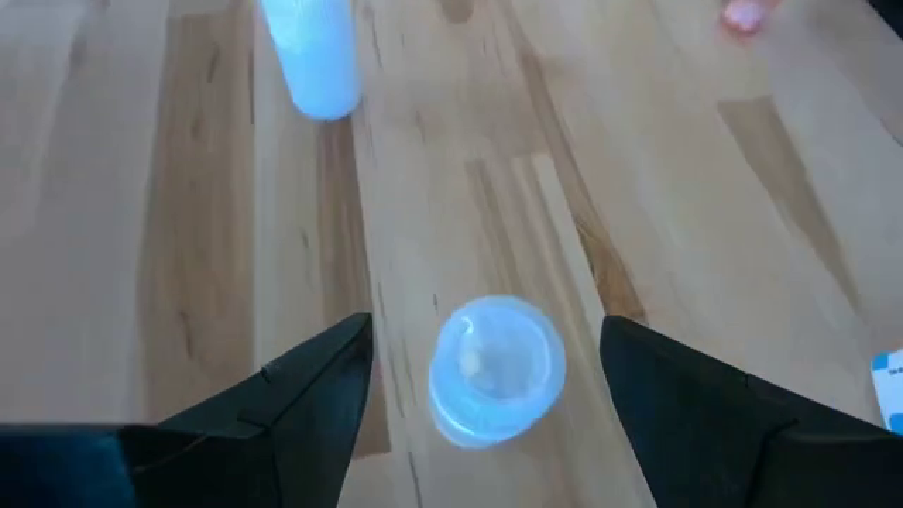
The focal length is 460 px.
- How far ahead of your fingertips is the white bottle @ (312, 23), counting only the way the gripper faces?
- About 9.2 centimetres.
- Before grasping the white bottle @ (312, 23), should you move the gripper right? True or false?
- False.
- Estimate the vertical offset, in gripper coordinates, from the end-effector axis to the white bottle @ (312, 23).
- 8.0 centimetres up.
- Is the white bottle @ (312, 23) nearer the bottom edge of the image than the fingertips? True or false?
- False.
